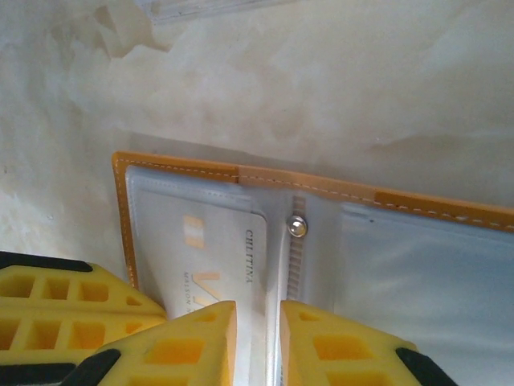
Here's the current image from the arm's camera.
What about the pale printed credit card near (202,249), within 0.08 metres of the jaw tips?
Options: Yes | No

Yes

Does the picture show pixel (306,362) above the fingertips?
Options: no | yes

no

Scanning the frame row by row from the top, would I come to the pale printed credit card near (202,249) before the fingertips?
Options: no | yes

yes

